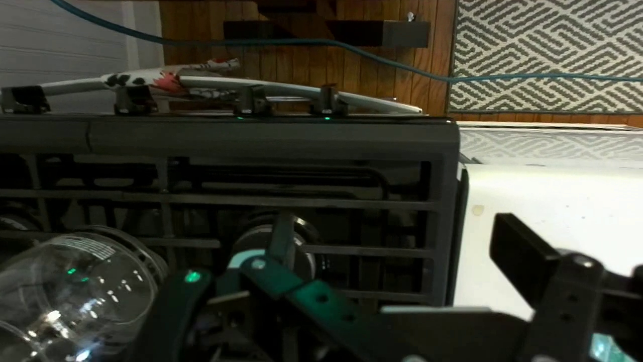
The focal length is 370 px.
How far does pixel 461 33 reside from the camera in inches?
48.94

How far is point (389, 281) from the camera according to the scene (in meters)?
0.42

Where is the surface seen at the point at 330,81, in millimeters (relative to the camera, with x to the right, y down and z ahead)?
(26, -366, 1328)

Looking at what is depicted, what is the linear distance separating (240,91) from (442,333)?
42.5cm

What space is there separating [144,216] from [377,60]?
1052mm

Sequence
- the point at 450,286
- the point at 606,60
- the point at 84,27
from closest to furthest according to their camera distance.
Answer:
the point at 450,286 < the point at 84,27 < the point at 606,60

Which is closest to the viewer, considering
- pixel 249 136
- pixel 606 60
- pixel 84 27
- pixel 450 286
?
pixel 249 136

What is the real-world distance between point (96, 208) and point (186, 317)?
0.42 metres

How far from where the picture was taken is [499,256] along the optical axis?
0.15 meters

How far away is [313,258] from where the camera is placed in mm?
438

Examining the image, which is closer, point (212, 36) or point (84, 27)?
point (84, 27)

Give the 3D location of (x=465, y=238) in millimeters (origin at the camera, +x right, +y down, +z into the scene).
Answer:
(156, 61, 402)

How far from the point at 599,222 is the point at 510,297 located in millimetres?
118

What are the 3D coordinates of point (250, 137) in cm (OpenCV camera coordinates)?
(-7.3, -4.6, 36.9)

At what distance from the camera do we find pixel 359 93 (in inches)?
52.25

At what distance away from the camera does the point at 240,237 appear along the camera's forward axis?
1.458 ft

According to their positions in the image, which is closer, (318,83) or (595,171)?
(595,171)

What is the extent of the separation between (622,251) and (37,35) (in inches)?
46.22

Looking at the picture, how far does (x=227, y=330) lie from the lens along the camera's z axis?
0.376 feet

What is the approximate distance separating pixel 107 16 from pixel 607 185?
4.191 ft

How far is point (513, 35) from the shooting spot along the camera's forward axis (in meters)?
1.23

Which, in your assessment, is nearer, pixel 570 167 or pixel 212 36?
pixel 570 167

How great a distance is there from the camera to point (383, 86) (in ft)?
4.30
